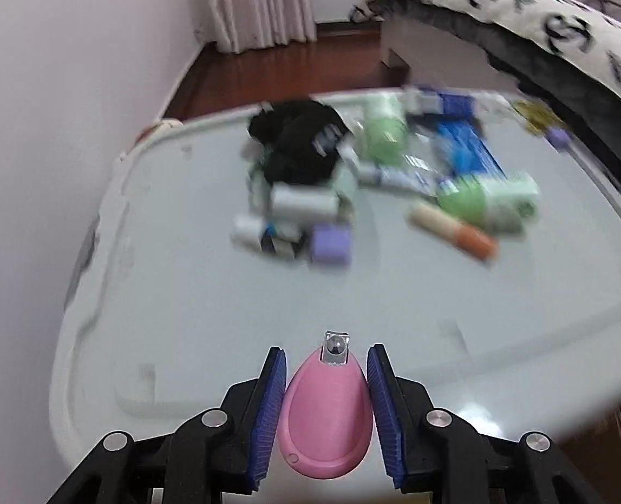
Calculate the distance from the spot at pixel <489, 126> to the spot at pixel <227, 113>. Measure in cm. No need to be exact. It comes to 35 centimeters.
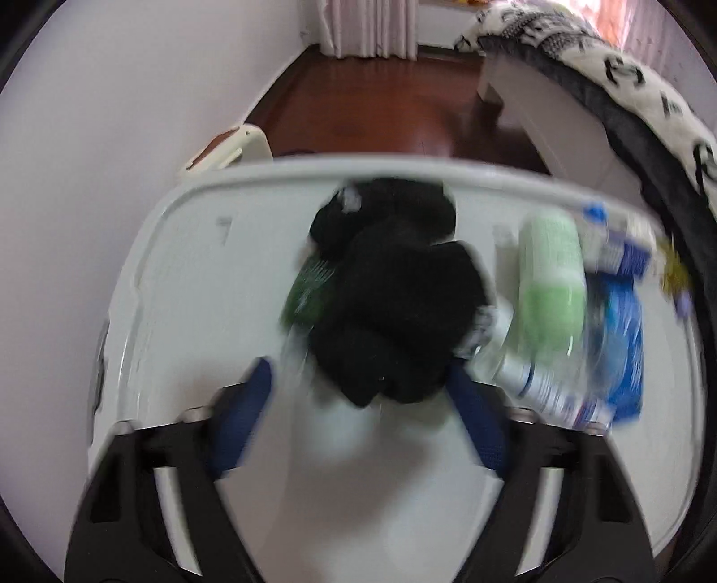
Calculate the distance from the spot at pixel <216, 155> to the spot at pixel <238, 74>. Measure in cm. No need to be exact. It comes to 47 centimeters.
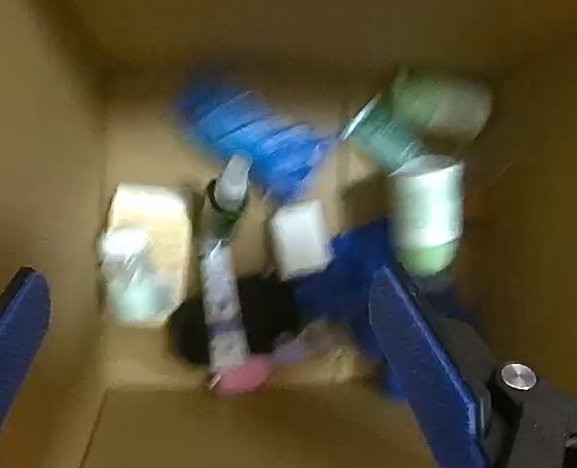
Calculate the distance from the spot at pixel <347, 355> to the spot at pixel <321, 136>. Measure in cm. No need to be exact. It comes to 19 centimeters.
